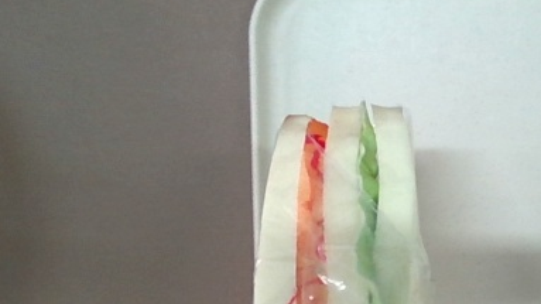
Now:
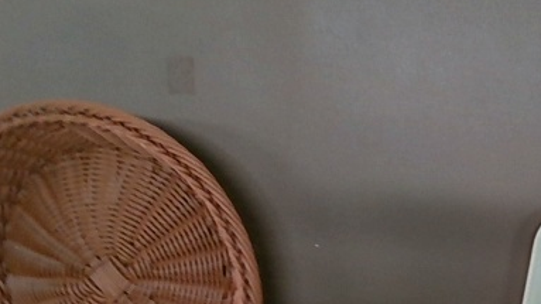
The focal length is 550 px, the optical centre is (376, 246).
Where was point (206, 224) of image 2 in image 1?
out of view
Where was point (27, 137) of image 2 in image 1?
out of view
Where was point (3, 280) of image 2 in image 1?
out of view
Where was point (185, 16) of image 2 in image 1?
out of view
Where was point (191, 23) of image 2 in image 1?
out of view
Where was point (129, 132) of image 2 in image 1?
out of view
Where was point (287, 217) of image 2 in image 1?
out of view
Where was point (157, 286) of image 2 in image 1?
out of view
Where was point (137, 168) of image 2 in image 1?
out of view
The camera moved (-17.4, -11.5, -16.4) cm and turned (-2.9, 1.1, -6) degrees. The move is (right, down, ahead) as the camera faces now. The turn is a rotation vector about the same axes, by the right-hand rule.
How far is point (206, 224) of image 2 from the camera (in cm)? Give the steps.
Match in image 1: out of view, so can't triangulate
Depth ≈ 45.3 cm
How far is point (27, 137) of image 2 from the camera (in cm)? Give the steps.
Match in image 1: out of view, so can't triangulate
Depth ≈ 43.2 cm
